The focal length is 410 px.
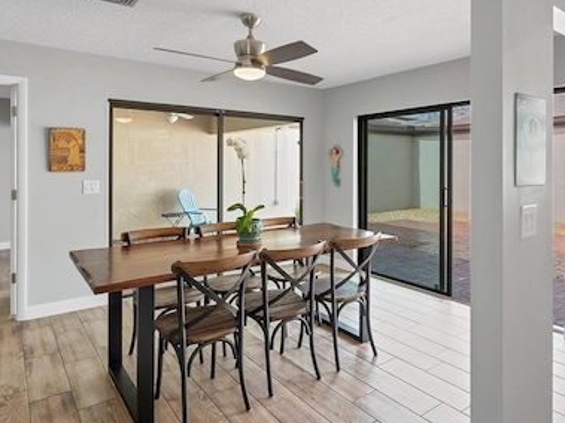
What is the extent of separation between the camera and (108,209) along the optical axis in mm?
4312

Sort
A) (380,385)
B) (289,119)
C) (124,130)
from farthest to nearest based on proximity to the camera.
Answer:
(289,119) → (124,130) → (380,385)

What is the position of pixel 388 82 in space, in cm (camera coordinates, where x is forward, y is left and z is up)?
(478, -128, 156)

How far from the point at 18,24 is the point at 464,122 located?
418 centimetres

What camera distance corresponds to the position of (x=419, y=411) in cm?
237

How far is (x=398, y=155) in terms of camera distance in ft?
16.1

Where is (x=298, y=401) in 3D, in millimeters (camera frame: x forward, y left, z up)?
(2515, -104, -1102)

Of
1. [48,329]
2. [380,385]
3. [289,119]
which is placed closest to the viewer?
[380,385]

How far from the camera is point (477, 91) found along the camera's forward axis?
1.57m

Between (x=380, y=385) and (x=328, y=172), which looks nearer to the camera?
(x=380, y=385)

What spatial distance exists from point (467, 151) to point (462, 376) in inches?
97.0

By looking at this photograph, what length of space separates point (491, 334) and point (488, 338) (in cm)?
2

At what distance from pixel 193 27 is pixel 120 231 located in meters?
2.38

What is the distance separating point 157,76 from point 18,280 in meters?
2.36

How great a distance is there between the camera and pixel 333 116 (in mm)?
5624

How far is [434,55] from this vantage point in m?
3.90

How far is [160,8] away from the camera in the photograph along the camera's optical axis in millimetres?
2823

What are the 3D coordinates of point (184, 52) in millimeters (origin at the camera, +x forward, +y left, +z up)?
(3757, 900, 1474)

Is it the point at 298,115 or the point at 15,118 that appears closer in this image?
the point at 15,118

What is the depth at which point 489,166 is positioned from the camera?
1.56 metres

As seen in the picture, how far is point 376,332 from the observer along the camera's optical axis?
348 centimetres

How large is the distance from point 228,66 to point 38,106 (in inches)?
73.3

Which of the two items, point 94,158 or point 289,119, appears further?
point 289,119
